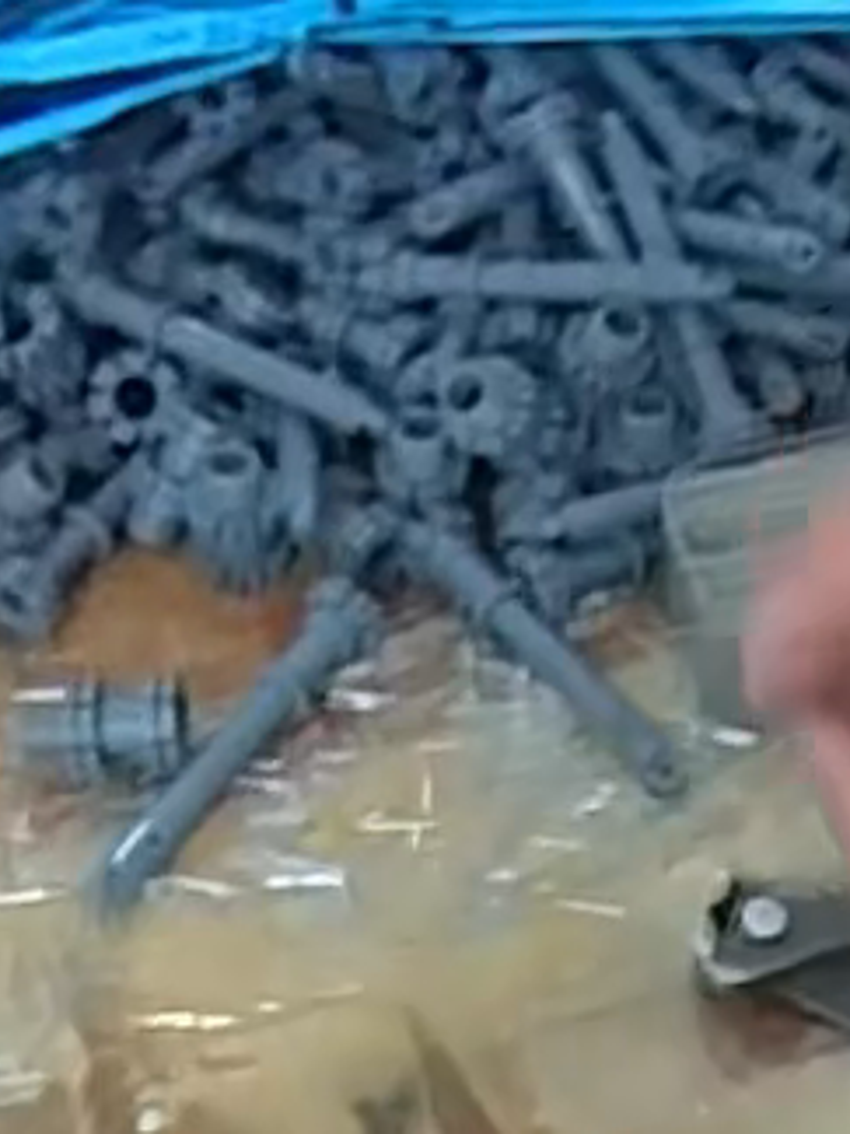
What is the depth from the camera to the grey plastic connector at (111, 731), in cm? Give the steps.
Edge pixels: (8, 731), (190, 731)
Real size across the view: about 4.2 cm
Apparent size = 190 - 8 = 182 px
Focal length: about 1980 px
Distance from the camera = focal length * real size / apparent size = 1980 * 4.2 / 182 = 45.7 cm
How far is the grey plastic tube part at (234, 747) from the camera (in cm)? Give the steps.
Edge pixels: (363, 590), (105, 915)
Real size across the view: about 9.6 cm
Apparent size = sqrt((363 - 105)^2 + (915 - 590)^2) = 415 px
Distance from the camera = focal length * real size / apparent size = 1980 * 9.6 / 415 = 45.8 cm
